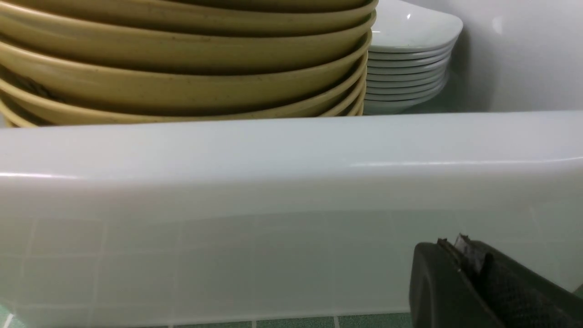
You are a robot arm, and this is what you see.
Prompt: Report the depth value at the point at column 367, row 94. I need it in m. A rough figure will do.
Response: 0.36 m

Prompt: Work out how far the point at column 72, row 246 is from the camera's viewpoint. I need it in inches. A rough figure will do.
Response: 6 in

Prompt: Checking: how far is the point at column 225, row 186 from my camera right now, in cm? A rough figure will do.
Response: 12 cm

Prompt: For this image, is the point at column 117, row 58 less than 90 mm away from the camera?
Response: no

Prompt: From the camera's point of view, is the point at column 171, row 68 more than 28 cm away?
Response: no

